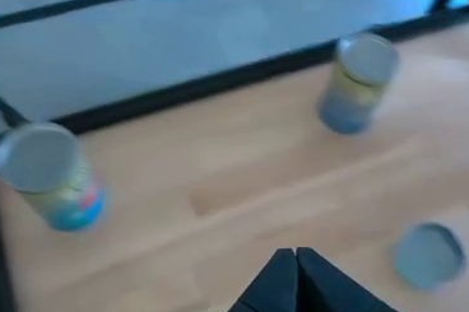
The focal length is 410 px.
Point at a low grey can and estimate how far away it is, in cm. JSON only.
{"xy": [431, 254], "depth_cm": 42.5}
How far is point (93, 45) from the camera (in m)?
1.626
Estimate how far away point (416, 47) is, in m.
0.586
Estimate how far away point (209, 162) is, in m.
0.475
